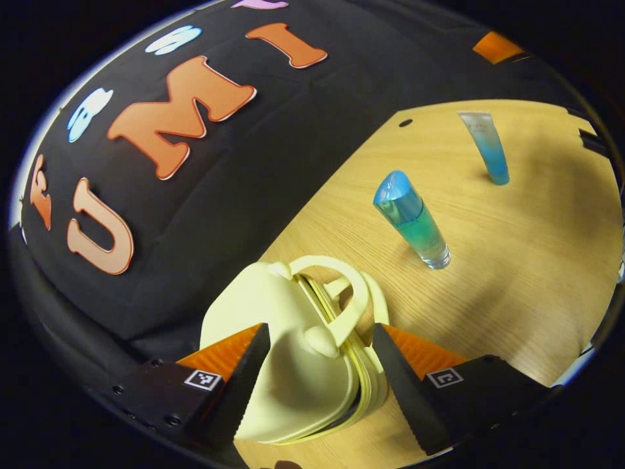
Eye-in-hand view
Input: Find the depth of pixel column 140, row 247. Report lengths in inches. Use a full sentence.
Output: The camera sees pixel column 140, row 247 at a depth of 20.1 in.
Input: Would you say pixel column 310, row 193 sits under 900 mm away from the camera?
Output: Yes
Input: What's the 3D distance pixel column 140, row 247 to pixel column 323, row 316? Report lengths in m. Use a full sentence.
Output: The 3D distance between pixel column 140, row 247 and pixel column 323, row 316 comes to 0.648 m.
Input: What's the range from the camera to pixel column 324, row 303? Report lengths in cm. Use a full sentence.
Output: The range from the camera to pixel column 324, row 303 is 24.3 cm.
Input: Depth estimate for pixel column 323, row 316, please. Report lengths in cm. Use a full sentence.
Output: Pixel column 323, row 316 sits 21.3 cm from the camera.
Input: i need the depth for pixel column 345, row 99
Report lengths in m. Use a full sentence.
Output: The distance between the lens and pixel column 345, row 99 is 0.606 m.
